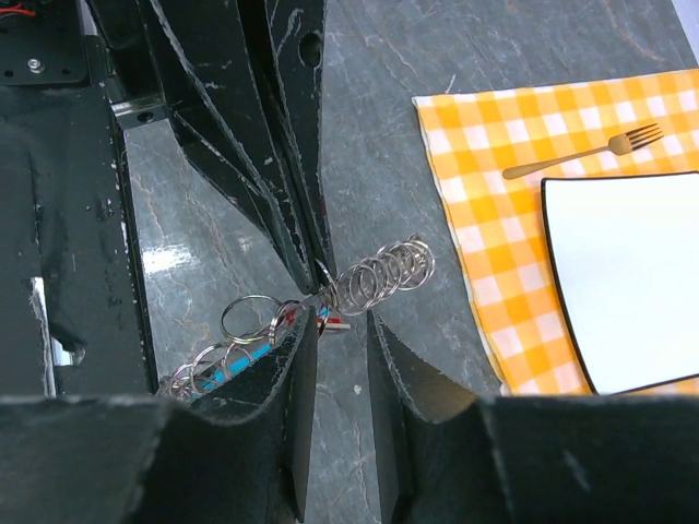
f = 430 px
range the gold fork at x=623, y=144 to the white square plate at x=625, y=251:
5.2 inches
